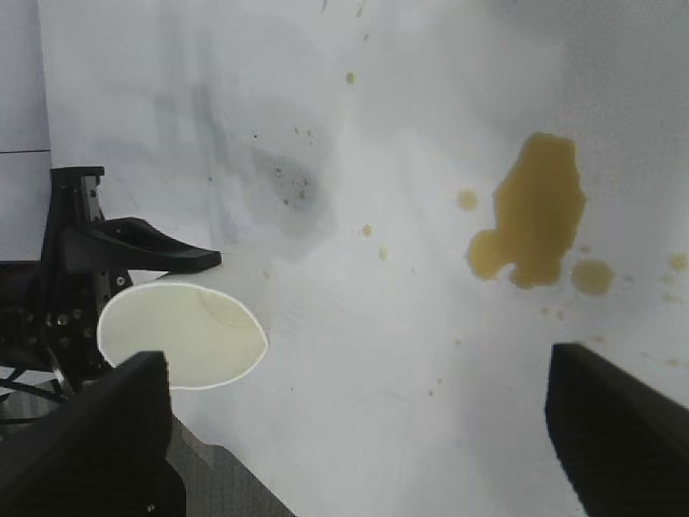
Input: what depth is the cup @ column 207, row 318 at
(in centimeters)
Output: 30.2 cm from the camera.
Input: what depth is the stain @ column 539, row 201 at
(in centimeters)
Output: 26.3 cm from the camera.
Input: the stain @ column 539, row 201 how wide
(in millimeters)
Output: 43 mm
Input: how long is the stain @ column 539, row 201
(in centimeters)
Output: I make the stain @ column 539, row 201 about 6.5 cm.
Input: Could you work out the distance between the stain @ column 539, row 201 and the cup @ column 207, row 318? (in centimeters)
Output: That's roughly 18.3 cm.
